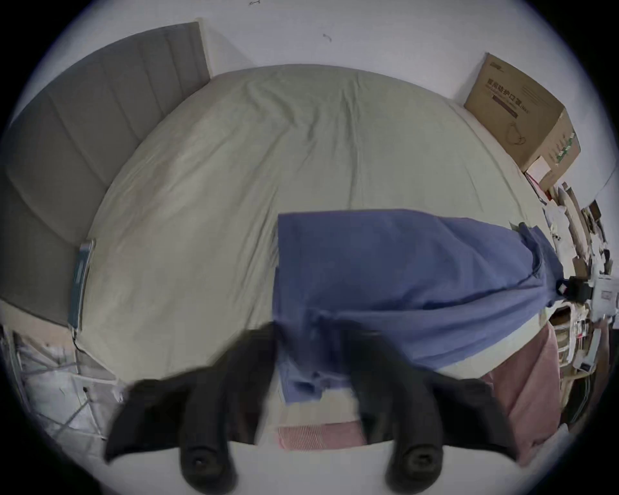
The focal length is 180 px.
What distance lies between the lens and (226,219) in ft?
0.66

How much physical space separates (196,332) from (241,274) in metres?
0.08

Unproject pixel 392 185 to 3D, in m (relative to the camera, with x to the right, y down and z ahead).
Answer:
(0.118, -0.089, 0.235)

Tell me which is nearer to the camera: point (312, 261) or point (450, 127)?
point (312, 261)

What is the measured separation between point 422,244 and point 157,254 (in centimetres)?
32.2

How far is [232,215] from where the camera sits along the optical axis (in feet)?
0.67

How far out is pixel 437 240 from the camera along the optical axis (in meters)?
0.18

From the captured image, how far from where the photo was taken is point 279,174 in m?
0.23

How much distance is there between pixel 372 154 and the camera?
0.26 m

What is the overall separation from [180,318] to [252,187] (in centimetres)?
17.9

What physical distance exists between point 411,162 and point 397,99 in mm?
385

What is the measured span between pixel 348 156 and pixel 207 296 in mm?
267

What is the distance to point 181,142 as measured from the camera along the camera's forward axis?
27.7 centimetres

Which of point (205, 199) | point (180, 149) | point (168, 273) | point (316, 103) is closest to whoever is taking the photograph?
point (168, 273)

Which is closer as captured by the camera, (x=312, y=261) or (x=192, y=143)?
(x=312, y=261)

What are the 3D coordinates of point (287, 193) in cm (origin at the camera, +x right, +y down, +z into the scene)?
(-2.8, -6.8, 21.9)

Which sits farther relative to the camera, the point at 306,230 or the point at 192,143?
the point at 192,143

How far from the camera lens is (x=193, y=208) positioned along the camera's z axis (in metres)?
0.21

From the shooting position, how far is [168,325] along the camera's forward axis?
0.486ft

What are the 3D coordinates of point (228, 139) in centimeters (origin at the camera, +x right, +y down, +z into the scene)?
(-14.6, -19.5, 27.0)

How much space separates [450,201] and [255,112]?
414 millimetres

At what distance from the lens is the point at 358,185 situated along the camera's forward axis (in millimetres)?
231

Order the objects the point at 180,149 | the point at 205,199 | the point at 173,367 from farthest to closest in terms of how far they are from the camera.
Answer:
1. the point at 180,149
2. the point at 205,199
3. the point at 173,367
